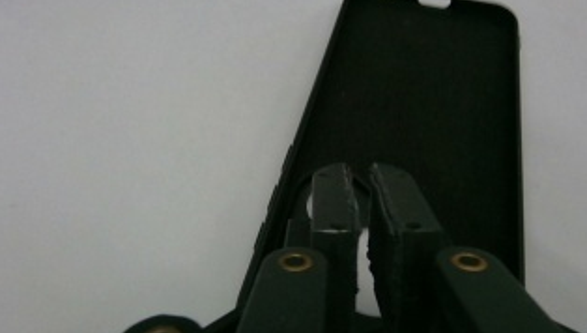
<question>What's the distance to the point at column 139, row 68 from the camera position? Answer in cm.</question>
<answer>17.6</answer>
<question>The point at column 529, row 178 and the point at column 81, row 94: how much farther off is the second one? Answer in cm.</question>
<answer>2.9</answer>
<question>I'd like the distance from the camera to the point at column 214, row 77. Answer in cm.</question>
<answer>17.1</answer>
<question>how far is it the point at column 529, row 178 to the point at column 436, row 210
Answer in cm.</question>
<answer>3.9</answer>
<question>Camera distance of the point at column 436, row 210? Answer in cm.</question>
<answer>13.4</answer>
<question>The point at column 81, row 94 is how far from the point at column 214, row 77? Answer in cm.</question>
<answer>5.3</answer>
